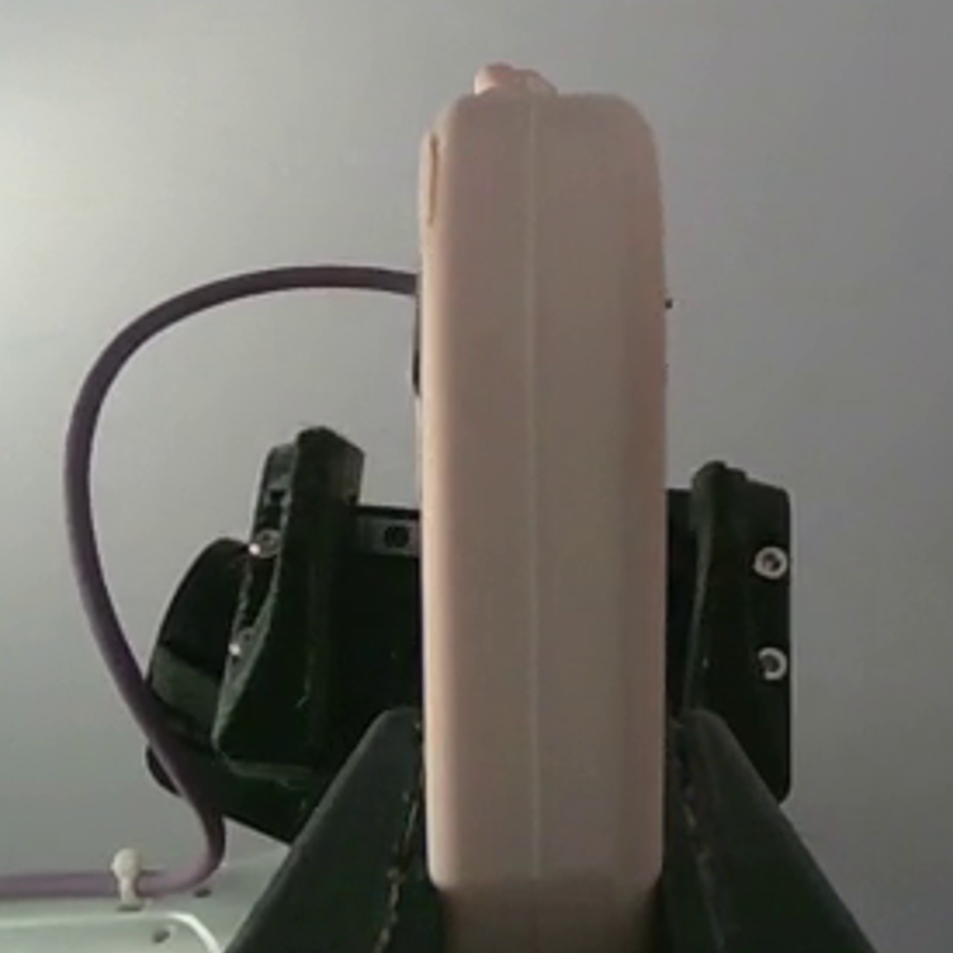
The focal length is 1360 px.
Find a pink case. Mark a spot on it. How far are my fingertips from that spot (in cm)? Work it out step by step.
Where the fingertips would meet: pixel (573, 796), depth ≈ 9.5 cm
Pink case: pixel (542, 521), depth ≈ 6.5 cm
Ahead = object depth - fingertip depth = 6.5 - 9.5 = -3.0 cm
Right of the fingertips ≈ -0.2 cm
Down from the fingertips ≈ -2.4 cm
Distance = √(ahead² + right² + down²) = √((-3.0)² + (-0.2)² + (-2.4)²) = 3.8 cm
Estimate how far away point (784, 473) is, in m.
0.69
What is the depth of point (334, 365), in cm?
72.6
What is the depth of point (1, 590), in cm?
76.3
